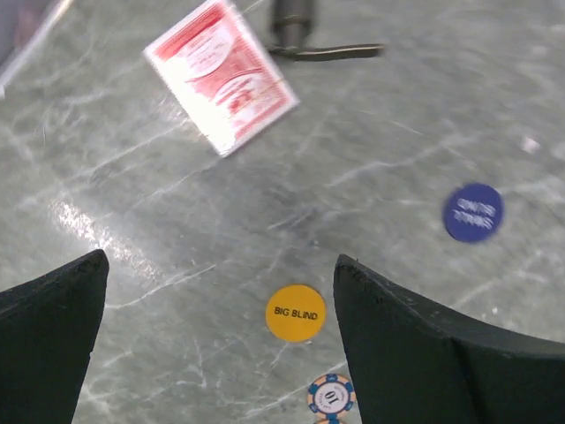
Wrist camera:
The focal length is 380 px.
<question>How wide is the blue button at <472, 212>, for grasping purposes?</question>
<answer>About 5.0 centimetres across.</answer>
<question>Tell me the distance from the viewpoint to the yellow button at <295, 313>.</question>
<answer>30.3 centimetres from the camera.</answer>
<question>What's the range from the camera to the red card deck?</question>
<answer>25.9 centimetres or so.</answer>
